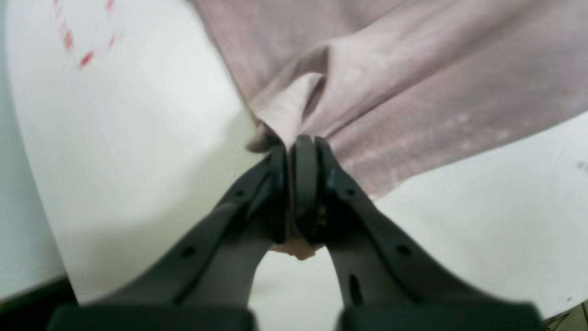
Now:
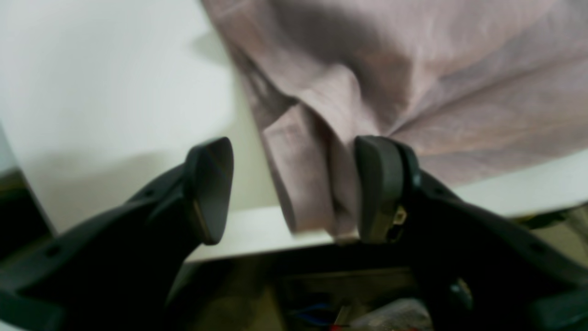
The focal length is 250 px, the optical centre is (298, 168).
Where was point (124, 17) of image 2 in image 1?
[154, 187]
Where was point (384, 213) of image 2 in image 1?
on the gripper
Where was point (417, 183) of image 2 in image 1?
on the gripper
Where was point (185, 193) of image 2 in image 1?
on the gripper
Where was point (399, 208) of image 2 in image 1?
on the gripper
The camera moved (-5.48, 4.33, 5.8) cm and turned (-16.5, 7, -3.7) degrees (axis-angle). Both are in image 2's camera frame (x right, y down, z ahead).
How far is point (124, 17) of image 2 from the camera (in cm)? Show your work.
In image 1: (154, 187)
Lens distortion: small
Without the rotation = (154, 187) rotated by (16.5, -7, 3.7) degrees = (107, 101)
Shift in y = 101 - 17 = 84 px
Pixels from centre = 101 - 168 = -67 px
Depth = (focal length * move down - pixels from centre * move ahead) / shift = (250 * 4.33 - (-67) * 5.8) / 84 = (1082.5 - (-388.6)) / 84 = 1471.1 / 84 = 17.5 cm
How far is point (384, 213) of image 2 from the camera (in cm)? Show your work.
In image 1: it moves with the camera, so can't triangulate
Depth by eye ≈ 8.1 cm
